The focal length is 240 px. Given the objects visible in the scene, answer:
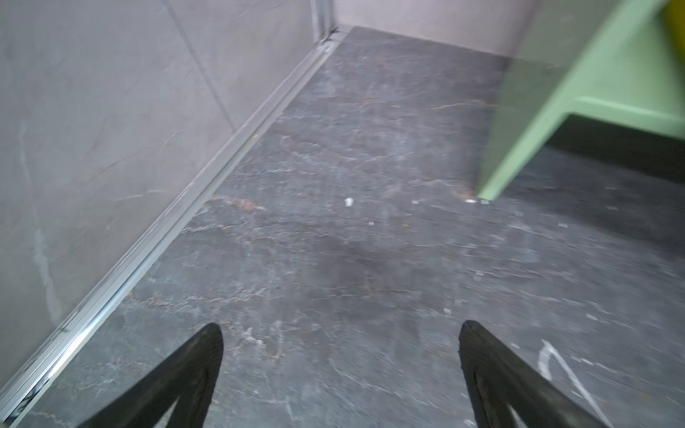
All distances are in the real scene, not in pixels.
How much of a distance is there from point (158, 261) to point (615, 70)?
15.60 inches

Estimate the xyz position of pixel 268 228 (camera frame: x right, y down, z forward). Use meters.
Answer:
(-0.079, 0.025, 0.255)

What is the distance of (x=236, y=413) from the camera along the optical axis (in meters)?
0.180

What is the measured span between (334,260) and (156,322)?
16.8 centimetres

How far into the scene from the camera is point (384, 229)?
24.6 cm

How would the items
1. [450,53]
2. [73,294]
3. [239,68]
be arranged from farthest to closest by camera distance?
[450,53]
[239,68]
[73,294]

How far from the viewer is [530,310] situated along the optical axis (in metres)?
0.203

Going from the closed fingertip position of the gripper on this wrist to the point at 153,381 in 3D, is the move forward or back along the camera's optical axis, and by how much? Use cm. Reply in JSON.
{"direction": "back", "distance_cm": 2.6}

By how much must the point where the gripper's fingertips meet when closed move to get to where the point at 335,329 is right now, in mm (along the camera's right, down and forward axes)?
(-5, 50, 110)

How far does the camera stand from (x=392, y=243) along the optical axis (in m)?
0.238

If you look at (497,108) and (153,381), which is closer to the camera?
(153,381)

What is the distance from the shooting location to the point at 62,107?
210mm

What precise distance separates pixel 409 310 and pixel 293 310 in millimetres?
101

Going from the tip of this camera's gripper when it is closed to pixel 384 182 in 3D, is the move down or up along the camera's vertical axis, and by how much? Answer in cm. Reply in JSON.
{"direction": "up", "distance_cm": 7.2}

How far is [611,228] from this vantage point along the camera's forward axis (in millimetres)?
233

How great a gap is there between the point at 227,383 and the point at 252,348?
0.028 meters

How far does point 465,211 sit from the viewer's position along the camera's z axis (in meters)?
0.250

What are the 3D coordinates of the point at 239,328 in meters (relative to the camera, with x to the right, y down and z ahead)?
(-0.089, 0.102, 0.208)

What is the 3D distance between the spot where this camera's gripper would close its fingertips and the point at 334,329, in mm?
120

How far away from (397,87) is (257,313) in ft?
1.071

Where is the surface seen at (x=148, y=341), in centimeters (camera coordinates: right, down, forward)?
(-16.9, 11.3, 20.8)

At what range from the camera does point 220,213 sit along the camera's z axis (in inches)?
10.53

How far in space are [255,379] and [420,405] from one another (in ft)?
0.418

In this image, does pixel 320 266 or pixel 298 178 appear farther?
pixel 298 178

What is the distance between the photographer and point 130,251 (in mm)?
304

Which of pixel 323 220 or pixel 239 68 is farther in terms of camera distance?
pixel 239 68

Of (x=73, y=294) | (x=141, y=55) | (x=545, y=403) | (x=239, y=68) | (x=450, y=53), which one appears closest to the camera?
(x=545, y=403)
